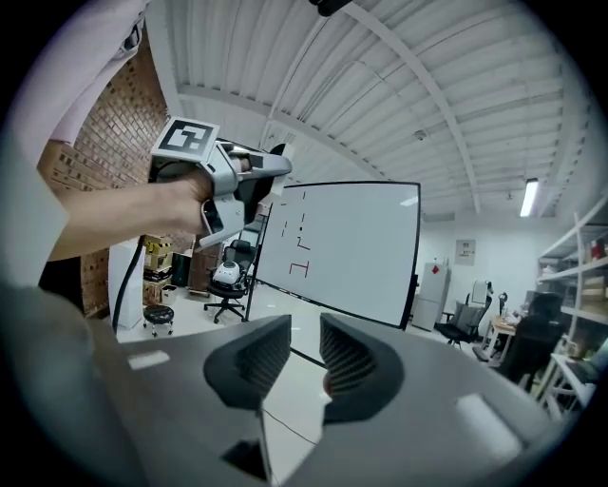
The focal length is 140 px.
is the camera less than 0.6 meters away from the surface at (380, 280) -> no
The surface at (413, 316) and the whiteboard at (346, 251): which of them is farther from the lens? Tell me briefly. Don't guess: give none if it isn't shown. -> Looks like the surface at (413, 316).
